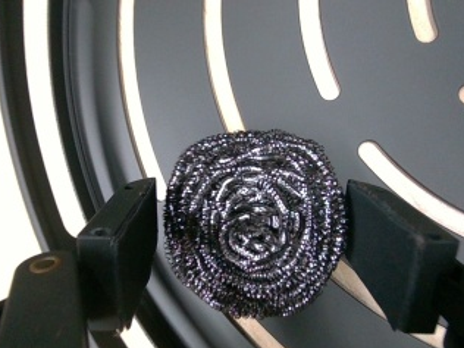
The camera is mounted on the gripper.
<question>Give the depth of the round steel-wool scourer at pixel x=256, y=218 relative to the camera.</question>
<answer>3.2 in</answer>
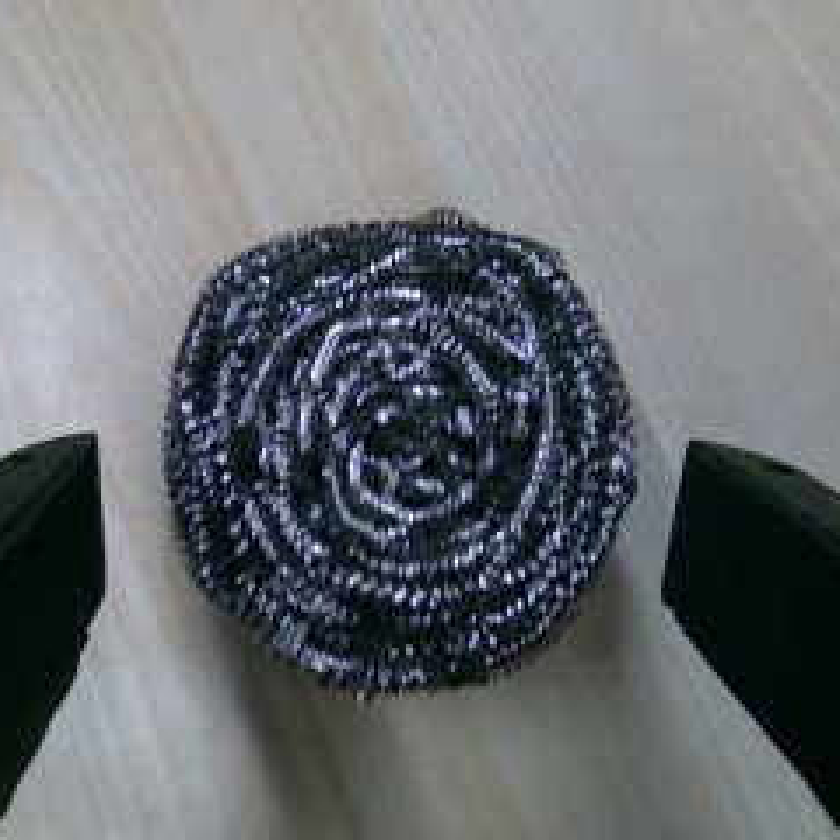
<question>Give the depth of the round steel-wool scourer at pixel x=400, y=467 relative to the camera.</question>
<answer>3.4 in</answer>
